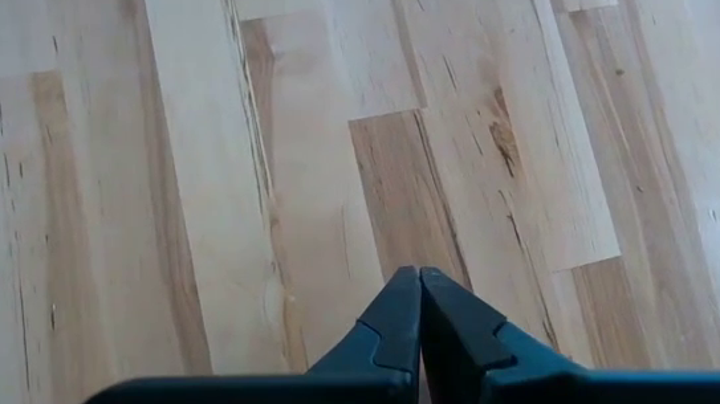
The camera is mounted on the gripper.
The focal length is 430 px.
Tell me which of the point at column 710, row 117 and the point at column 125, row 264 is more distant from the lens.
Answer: point at column 710, row 117
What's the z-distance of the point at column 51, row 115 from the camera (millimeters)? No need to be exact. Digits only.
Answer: 215
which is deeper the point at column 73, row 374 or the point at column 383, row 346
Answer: point at column 73, row 374
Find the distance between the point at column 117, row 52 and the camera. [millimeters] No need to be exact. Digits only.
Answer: 222
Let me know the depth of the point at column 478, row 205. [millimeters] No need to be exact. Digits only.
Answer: 225
